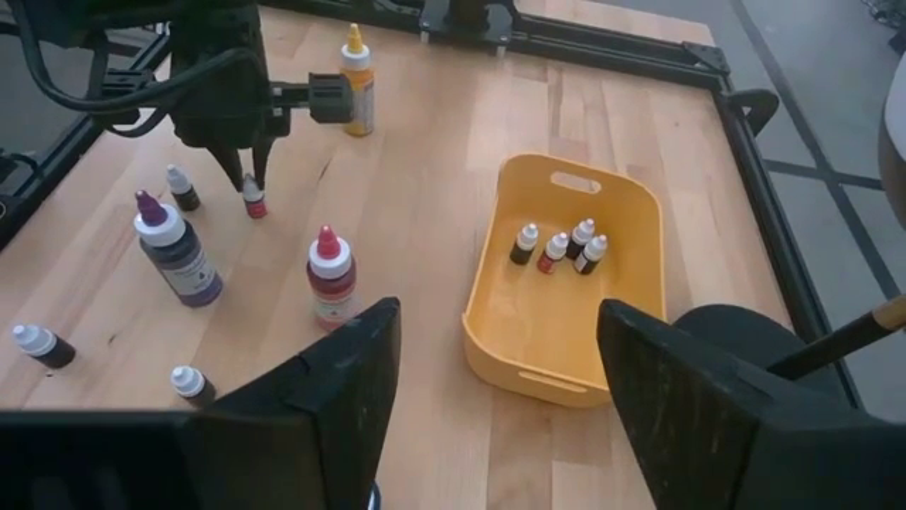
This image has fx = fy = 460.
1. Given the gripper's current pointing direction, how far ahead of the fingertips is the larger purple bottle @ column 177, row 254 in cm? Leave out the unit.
20.3
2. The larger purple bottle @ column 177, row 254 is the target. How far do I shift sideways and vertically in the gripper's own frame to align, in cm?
20.4 to the left, 5.8 down
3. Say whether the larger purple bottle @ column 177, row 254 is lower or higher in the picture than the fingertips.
higher
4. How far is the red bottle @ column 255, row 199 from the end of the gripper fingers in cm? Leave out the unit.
36.4
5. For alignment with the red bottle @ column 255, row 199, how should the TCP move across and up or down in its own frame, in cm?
18.9 to the left, 4.5 down
